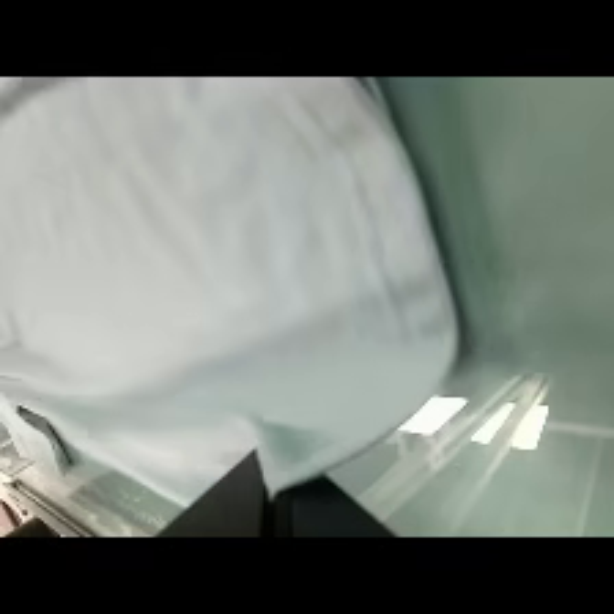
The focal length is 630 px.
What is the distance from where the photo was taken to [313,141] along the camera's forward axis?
0.158 m

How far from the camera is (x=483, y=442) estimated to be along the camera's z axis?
0.166 meters

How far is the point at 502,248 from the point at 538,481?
2.49 inches

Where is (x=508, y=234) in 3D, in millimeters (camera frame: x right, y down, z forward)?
(50, -22, 130)

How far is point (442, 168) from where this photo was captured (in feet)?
0.441

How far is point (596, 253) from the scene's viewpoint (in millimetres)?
118

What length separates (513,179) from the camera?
0.123 metres

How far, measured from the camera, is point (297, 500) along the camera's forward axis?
15.1cm

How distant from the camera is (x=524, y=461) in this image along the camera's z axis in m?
0.158

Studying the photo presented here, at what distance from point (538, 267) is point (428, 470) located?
0.082 metres

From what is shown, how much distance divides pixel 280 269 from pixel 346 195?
0.041 m

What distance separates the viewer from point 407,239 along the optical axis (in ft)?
0.496

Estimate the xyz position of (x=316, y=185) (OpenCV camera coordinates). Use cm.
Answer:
(1.3, -4.1, 16.5)

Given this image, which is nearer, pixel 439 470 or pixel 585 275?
pixel 585 275

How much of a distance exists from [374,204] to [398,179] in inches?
0.43

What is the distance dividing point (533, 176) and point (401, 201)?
34 mm

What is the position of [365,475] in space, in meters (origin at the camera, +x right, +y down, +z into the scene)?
(0.034, 0.046, 0.216)

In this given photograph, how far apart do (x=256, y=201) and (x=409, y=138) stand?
6.0 centimetres

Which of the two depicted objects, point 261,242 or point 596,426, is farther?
point 261,242

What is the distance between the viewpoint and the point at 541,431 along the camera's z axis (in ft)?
0.490

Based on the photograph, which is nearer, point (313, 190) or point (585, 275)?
point (585, 275)
